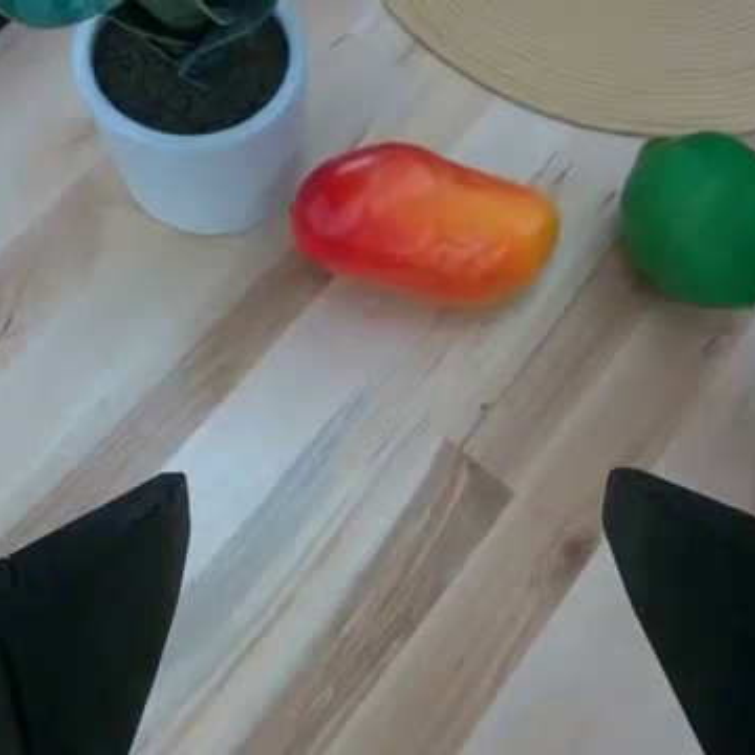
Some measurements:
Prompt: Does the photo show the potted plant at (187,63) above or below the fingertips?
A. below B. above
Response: B

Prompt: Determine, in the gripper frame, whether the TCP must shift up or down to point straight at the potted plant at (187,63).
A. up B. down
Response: A

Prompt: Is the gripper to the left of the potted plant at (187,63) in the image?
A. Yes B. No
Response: B

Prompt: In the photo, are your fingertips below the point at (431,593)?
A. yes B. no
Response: B

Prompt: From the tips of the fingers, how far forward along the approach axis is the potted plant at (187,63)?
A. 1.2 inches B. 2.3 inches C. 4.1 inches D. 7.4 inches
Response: D

